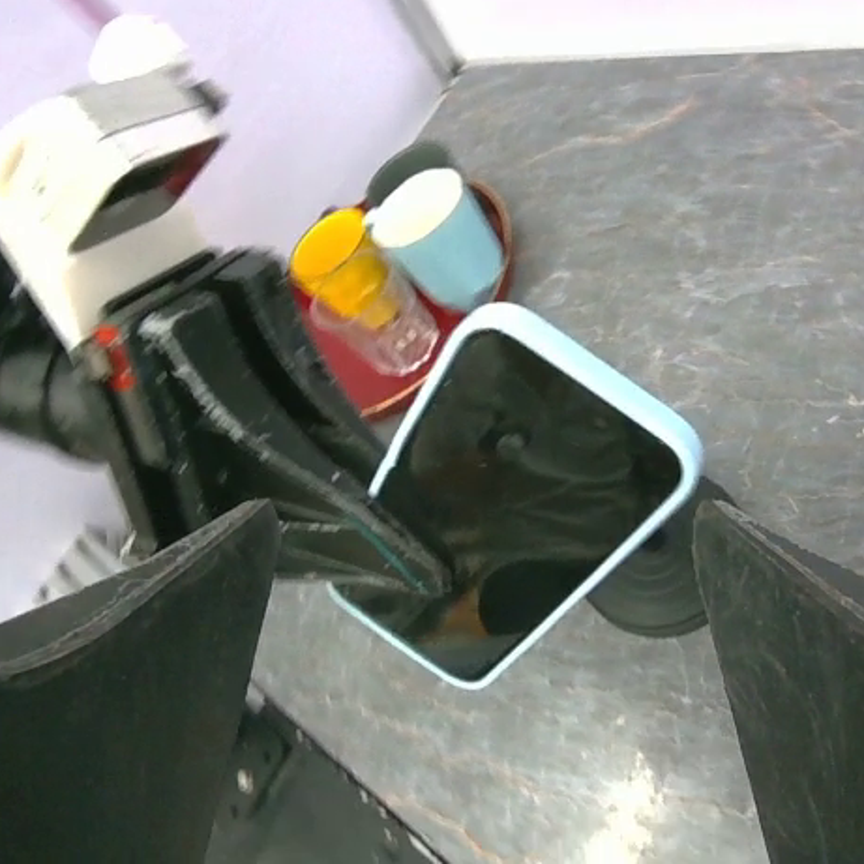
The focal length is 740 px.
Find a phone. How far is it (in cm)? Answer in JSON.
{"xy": [544, 465], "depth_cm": 20.5}
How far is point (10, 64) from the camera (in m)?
0.629
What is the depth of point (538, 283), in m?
0.656
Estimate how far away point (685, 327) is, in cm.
55.7
